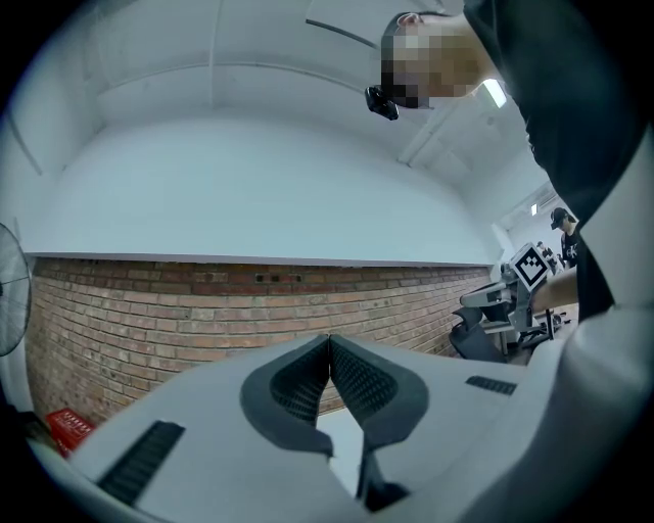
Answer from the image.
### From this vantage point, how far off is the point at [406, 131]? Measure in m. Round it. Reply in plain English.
About 1.41 m from the camera.

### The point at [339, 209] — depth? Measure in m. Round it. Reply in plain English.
Somewhere near 0.84 m.

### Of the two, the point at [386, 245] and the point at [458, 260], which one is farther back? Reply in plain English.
The point at [458, 260] is farther.

